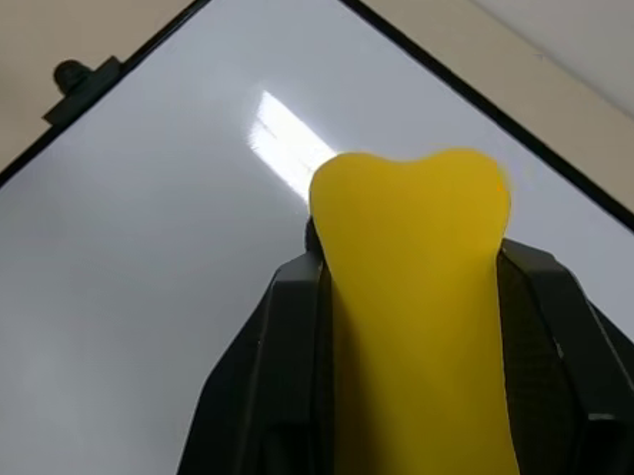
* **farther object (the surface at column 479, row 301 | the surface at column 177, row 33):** The surface at column 177, row 33.
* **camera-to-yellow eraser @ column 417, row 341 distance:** 8.6 cm.
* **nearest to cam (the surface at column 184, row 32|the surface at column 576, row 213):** The surface at column 576, row 213.
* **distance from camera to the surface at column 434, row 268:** 8.9 cm.
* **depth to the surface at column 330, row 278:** 9.0 cm.
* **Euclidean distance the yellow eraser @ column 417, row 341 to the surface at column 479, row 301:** 1.2 cm.
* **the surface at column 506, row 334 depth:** 8.4 cm.
